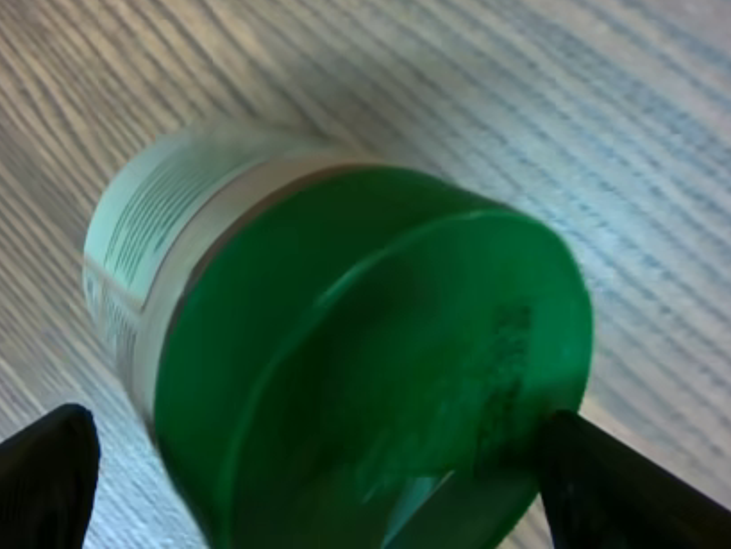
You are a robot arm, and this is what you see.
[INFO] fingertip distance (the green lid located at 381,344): 3cm.
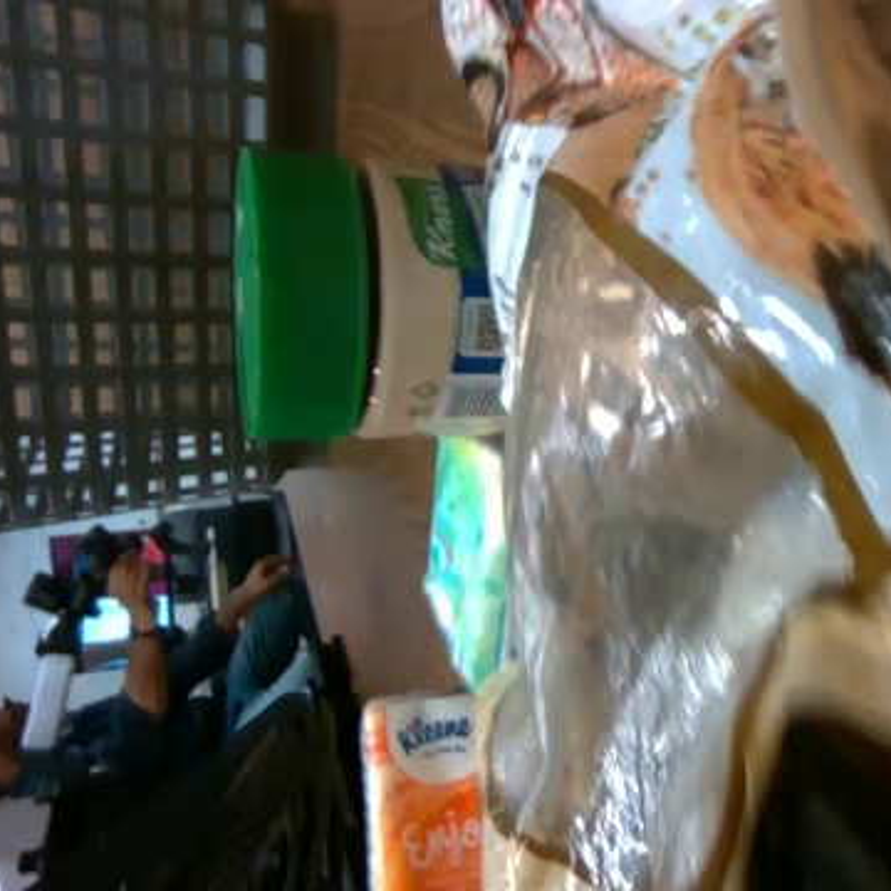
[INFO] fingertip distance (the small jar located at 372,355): 10cm.
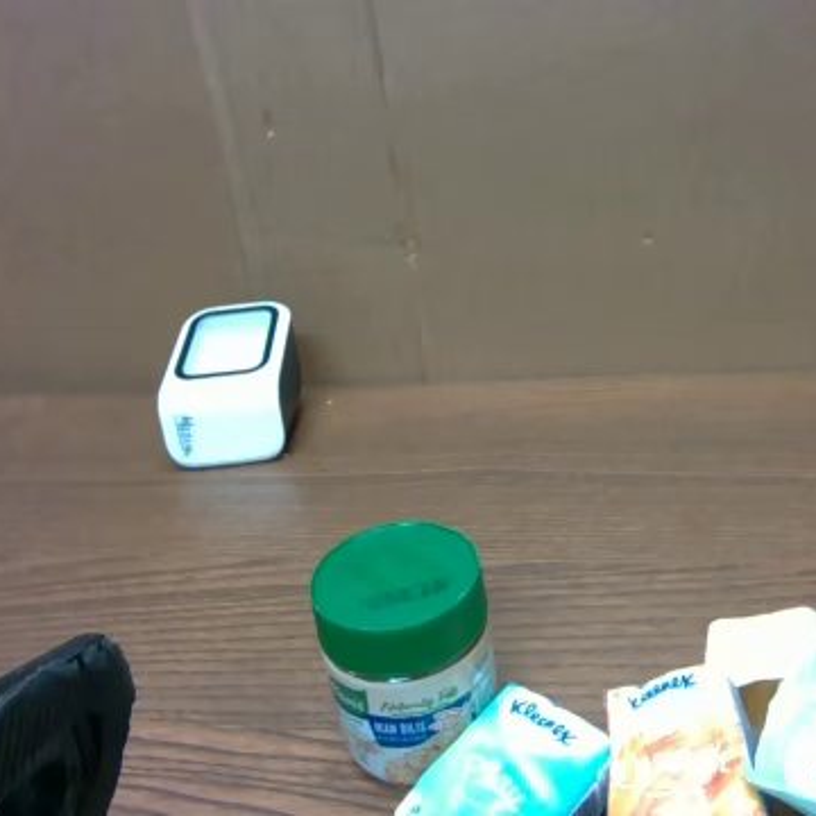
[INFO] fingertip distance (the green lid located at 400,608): 17cm.
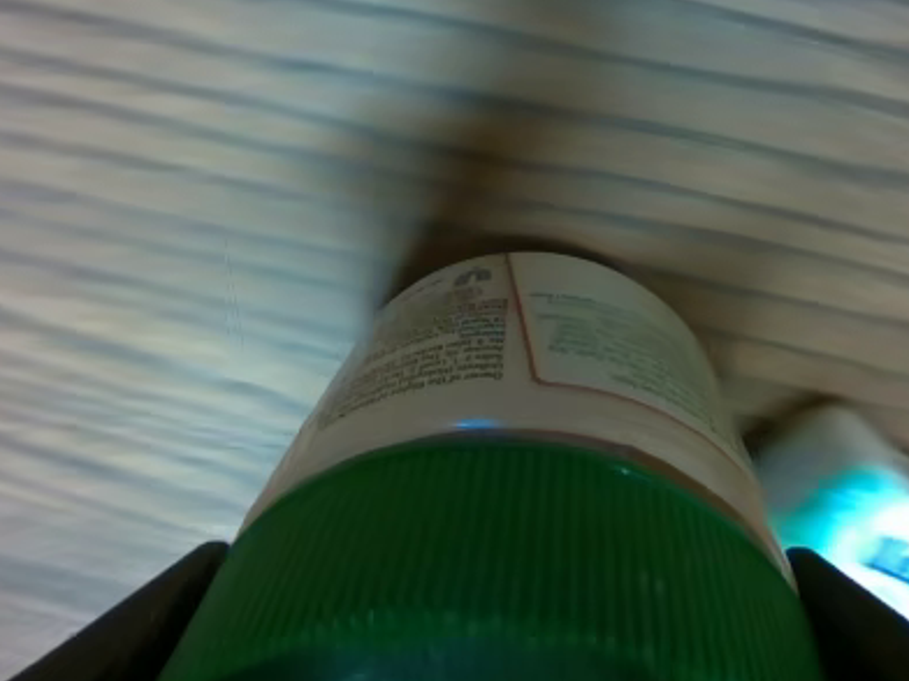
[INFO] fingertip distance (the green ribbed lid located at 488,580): 4cm.
